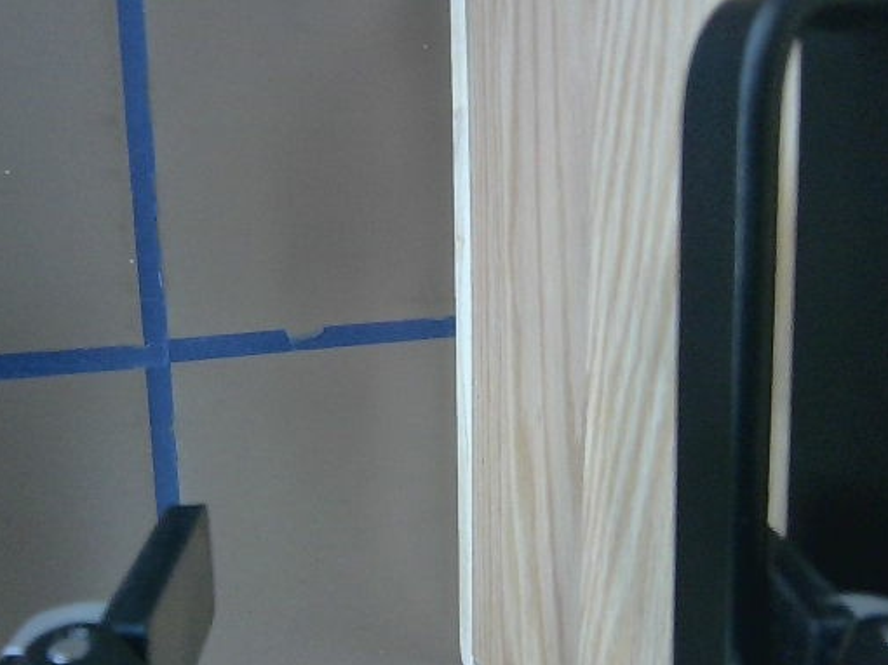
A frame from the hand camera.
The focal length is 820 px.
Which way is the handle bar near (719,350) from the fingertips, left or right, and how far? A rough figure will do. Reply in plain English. The left-right offset of the handle bar near (719,350) with respect to the end effector is 37 millimetres to the right.
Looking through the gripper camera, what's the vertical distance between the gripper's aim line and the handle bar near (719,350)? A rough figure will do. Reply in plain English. To line the gripper up with the handle bar near (719,350) in its own frame, it must move 43 millimetres up.
